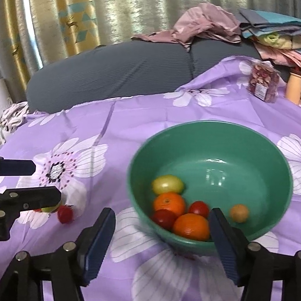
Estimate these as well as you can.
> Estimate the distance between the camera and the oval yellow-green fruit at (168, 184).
24.9 cm
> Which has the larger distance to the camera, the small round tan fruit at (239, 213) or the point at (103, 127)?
the point at (103, 127)
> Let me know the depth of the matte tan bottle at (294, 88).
47.5 cm
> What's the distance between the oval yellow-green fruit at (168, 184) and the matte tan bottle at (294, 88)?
62.2 cm
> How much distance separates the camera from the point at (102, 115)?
52.2 cm
